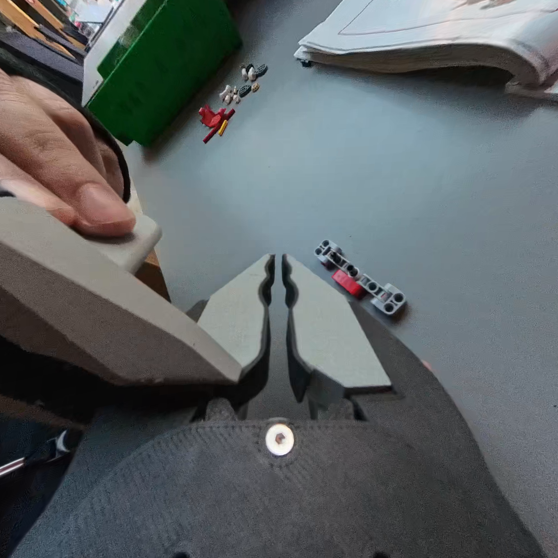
The distance from the camera to the grey worktop near (392, 181) is 174 millimetres.
The Euclidean distance from the green bin near (163, 66) to the small grey beam assembly near (359, 277) measures 481 millimetres.
Taking depth into account, the surface at (513, 356) and the surface at (323, 307) are 99 millimetres apart.
Going straight from the open instruction booklet near (423, 39) to the surface at (393, 246) covers 161 millimetres.
The distance from the camera to the green bin near (163, 66) is 384 millimetres.
The small grey beam assembly near (359, 277) lies at roughly 161 millimetres from the camera.
Comparing the surface at (133, 248) with the open instruction booklet near (423, 39), the object at greater depth is the open instruction booklet near (423, 39).
